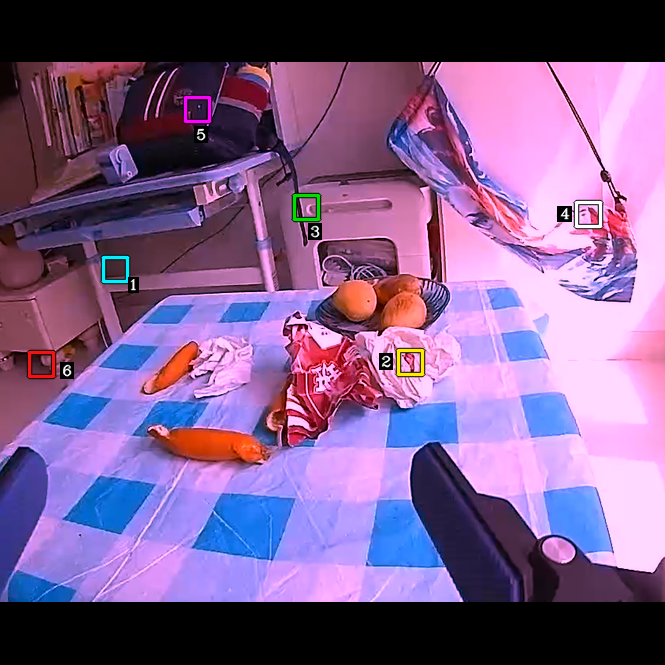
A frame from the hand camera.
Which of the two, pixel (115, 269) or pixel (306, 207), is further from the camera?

pixel (115, 269)

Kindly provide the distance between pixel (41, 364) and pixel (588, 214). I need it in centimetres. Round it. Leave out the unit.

171

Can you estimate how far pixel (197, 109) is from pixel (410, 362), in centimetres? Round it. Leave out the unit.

71

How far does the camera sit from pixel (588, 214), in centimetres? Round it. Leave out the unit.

93

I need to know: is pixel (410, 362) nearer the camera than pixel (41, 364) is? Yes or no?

yes

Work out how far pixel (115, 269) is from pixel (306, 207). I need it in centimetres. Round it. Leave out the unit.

84

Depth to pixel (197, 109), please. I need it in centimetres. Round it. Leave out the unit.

85

